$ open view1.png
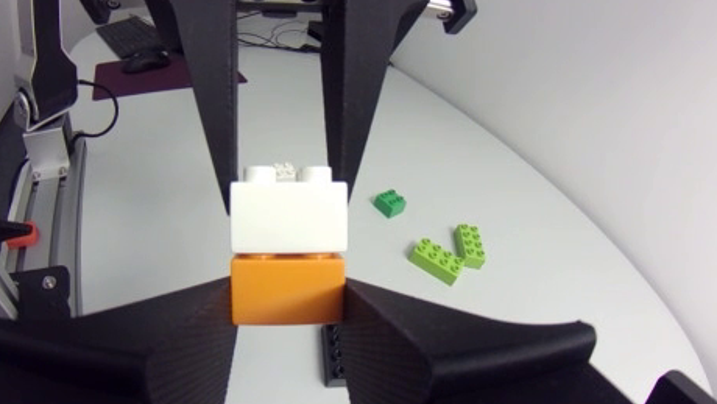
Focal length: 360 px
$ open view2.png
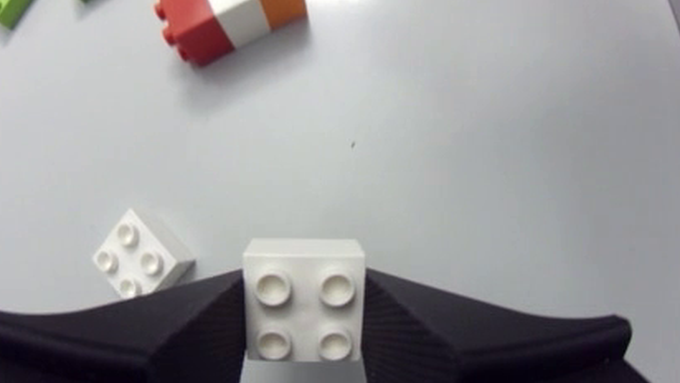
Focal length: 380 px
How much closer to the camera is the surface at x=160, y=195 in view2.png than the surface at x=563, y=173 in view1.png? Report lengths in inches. 22 inches.
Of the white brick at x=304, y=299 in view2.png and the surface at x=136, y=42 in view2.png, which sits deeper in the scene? The surface at x=136, y=42 in view2.png.
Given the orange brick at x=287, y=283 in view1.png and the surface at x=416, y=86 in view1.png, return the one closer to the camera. The orange brick at x=287, y=283 in view1.png.
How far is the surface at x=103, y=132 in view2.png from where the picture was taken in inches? 6 inches.
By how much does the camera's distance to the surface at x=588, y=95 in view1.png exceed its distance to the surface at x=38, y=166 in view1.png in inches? 12 inches.
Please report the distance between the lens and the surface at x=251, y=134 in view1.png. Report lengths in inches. 22 inches.
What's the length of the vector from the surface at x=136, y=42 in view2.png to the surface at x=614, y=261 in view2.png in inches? 11 inches.
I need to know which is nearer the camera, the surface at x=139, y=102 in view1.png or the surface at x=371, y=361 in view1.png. The surface at x=371, y=361 in view1.png.
